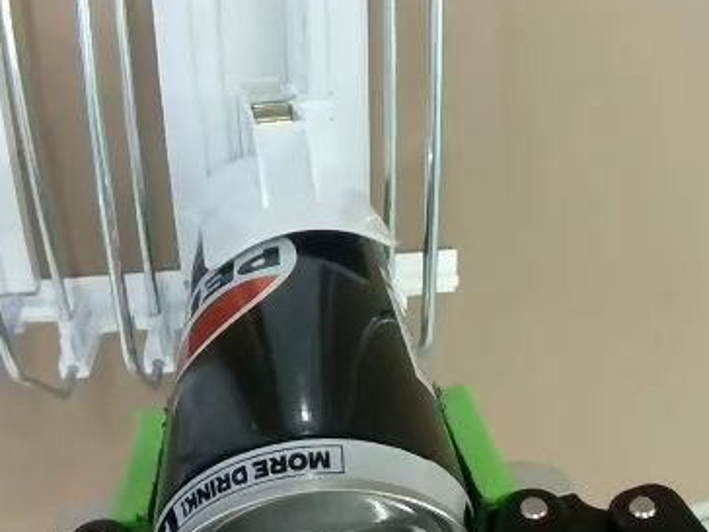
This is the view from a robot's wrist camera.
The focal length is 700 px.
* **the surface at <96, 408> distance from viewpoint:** 26.2 centimeters
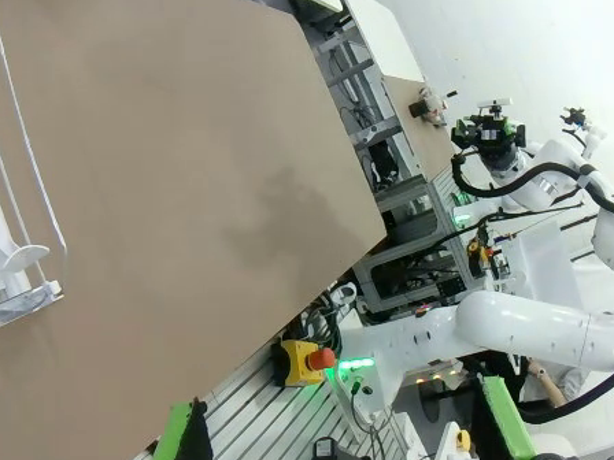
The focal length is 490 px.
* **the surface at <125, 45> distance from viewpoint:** 60.2 centimeters
